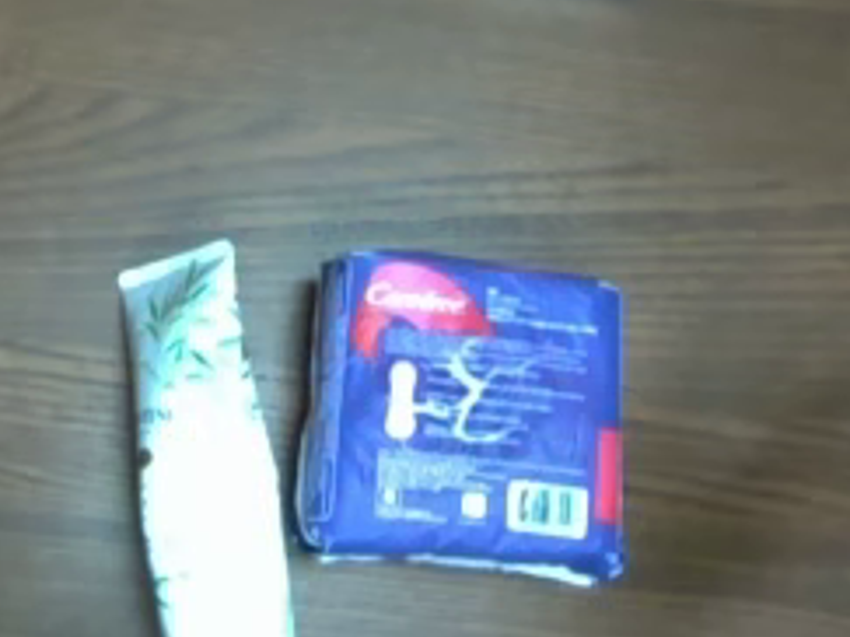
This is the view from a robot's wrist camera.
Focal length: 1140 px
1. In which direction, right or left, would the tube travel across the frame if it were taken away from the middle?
Left.
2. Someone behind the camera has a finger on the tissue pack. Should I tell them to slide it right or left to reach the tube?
Left.
